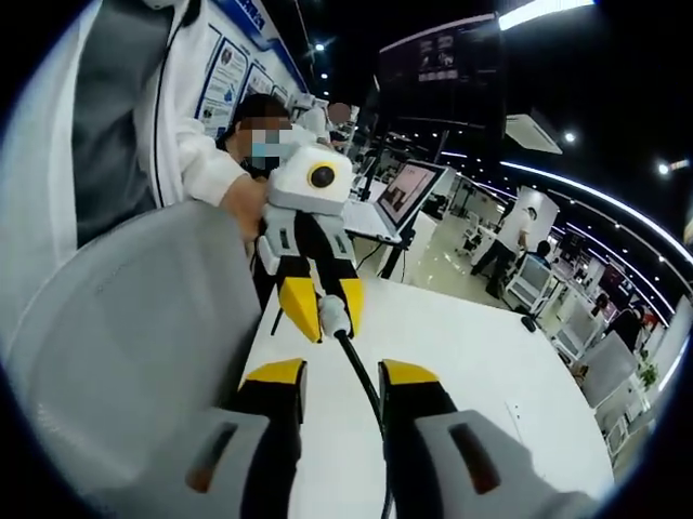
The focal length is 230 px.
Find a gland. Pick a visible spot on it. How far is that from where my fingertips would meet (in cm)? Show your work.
Where the fingertips would meet: at (352, 364), depth ≈ 12.5 cm
Gland: at (332, 316), depth ≈ 15.2 cm
Forward = object depth - fingertip depth = 15.2 - 12.5 = 2.7 cm
Right of the fingertips ≈ -1.2 cm
Down from the fingertips ≈ -2.4 cm
Total distance = √(forward² + right² + down²) = √(2.7² + (-1.2)² + (-2.4)²) = 3.8 cm
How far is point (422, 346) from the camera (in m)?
0.490
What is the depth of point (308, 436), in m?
0.243
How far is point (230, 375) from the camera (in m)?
0.298
